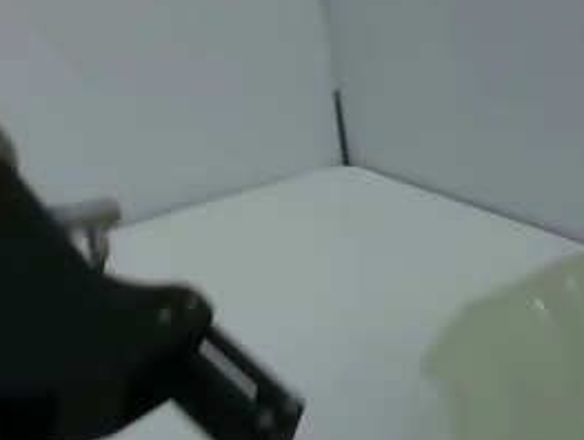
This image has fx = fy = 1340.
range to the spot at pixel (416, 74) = 92.6 centimeters.
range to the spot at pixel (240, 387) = 38.0 centimeters.
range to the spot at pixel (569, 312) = 61.2 centimeters.
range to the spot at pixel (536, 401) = 57.9 centimeters.
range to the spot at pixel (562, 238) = 82.9 centimeters.
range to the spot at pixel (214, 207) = 99.2 centimeters.
